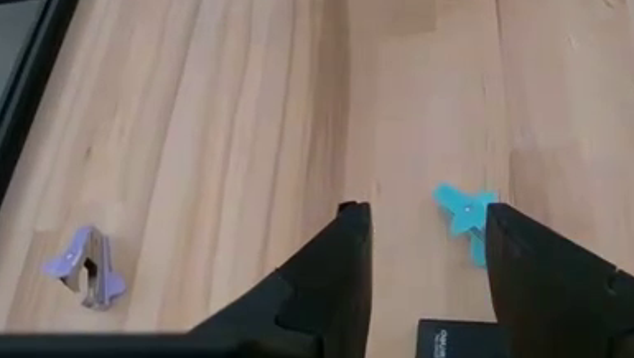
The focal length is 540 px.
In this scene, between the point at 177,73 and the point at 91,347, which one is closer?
the point at 91,347

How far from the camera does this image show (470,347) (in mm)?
262

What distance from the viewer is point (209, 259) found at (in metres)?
0.37

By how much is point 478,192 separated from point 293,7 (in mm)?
224

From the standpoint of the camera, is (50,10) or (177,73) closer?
(177,73)

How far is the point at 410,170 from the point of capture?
353mm

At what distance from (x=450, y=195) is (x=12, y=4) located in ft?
7.11

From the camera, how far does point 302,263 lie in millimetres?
80

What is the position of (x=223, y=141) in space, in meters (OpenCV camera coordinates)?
(-0.069, -0.029, 0.409)

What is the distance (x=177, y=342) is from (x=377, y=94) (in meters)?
0.36

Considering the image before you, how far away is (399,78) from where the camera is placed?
1.260ft

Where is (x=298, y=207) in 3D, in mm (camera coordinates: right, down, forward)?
(-11, 18, 367)

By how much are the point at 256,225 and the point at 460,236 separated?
5.41 inches

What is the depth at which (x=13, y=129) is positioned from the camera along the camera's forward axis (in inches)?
18.29

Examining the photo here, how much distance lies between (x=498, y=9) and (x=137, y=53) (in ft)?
1.00

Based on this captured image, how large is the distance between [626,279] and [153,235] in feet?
1.19

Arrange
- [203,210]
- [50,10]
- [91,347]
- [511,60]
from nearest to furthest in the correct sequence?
[91,347] < [511,60] < [203,210] < [50,10]

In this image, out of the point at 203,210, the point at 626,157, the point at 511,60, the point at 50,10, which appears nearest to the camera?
the point at 626,157

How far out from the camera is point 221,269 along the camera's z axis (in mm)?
367

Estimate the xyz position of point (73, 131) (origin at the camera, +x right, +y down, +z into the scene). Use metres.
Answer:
(-0.197, -0.040, 0.459)

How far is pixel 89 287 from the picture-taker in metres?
0.38

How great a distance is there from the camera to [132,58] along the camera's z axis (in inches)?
18.65

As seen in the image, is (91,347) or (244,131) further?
(244,131)
